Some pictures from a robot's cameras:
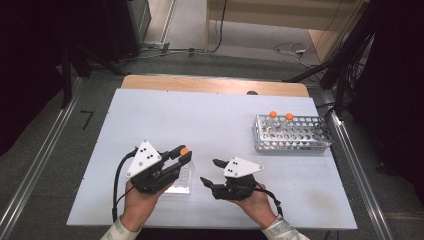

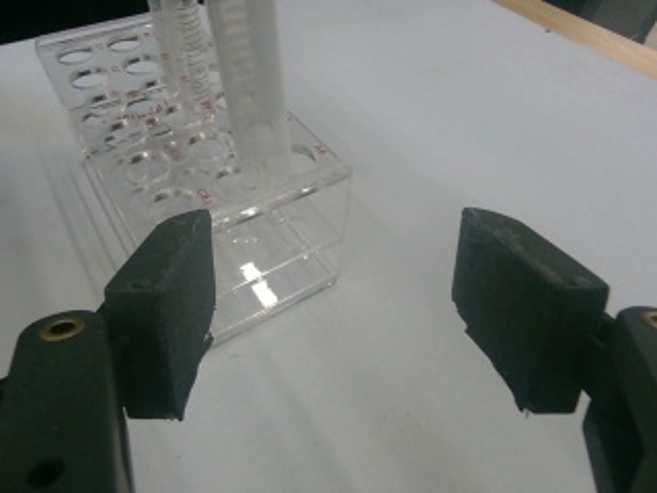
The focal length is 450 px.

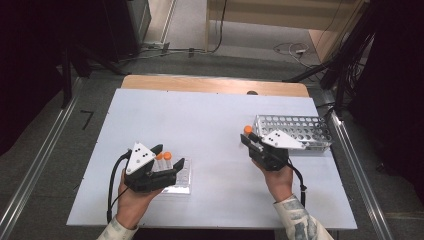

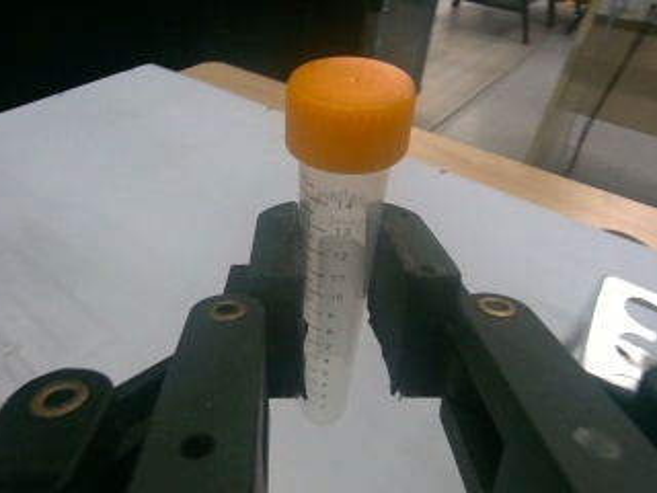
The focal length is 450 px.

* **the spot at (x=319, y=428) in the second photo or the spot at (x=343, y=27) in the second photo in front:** spot at (x=319, y=428) in the second photo
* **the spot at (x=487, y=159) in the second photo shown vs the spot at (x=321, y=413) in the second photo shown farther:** spot at (x=487, y=159) in the second photo shown
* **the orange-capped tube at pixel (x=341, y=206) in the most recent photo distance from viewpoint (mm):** 72
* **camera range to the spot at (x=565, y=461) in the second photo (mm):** 172
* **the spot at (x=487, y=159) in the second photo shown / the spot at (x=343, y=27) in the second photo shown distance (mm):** 191
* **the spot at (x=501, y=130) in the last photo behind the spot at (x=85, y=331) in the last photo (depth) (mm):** 1763
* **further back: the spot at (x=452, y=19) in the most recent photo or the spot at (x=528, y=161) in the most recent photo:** spot at (x=452, y=19) in the most recent photo
